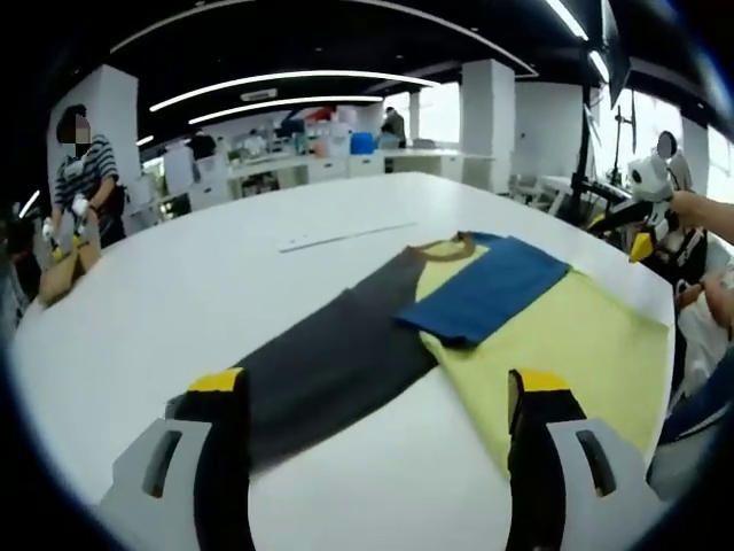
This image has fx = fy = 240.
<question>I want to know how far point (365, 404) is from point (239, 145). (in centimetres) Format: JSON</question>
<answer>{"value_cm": 631.1}</answer>
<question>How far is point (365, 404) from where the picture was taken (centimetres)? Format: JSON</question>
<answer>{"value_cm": 17.3}</answer>
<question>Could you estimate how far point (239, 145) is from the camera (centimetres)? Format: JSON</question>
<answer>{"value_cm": 457.6}</answer>
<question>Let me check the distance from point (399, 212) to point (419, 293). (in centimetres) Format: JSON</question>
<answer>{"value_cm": 32.2}</answer>
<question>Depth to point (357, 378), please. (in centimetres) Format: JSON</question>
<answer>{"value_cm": 19.5}</answer>
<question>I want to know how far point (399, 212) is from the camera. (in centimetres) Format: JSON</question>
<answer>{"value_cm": 57.3}</answer>
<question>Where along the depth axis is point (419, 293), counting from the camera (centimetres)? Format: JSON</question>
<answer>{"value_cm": 29.7}</answer>
